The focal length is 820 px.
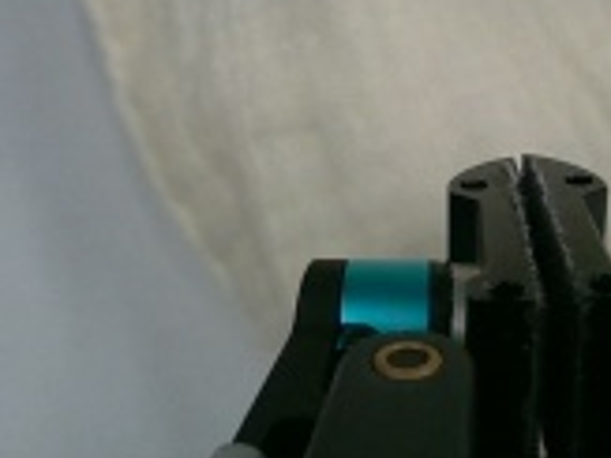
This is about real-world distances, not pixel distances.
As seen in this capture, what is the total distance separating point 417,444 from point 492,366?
0.064 feet

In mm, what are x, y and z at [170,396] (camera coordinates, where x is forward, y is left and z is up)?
(147, 23, -29)

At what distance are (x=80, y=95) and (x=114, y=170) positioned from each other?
0.024m

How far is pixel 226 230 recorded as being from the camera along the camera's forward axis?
0.152 meters

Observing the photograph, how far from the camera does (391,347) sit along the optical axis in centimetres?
7.2

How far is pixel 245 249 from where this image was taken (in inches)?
5.73

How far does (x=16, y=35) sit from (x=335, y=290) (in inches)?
5.82

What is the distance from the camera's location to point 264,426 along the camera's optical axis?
0.237 feet

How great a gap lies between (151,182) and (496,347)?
109 mm

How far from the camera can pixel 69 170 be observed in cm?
17.9

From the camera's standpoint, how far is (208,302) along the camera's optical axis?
0.155 m

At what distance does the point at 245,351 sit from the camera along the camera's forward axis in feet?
0.484

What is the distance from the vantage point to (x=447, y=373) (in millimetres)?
68

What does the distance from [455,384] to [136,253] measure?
0.108 m

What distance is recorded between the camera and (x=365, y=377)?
6.8cm

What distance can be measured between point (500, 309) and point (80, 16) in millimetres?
159

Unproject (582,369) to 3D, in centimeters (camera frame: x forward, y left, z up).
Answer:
(7.5, -2.6, -1.3)

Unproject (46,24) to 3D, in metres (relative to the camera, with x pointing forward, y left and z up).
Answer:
(0.205, 0.061, 0.049)
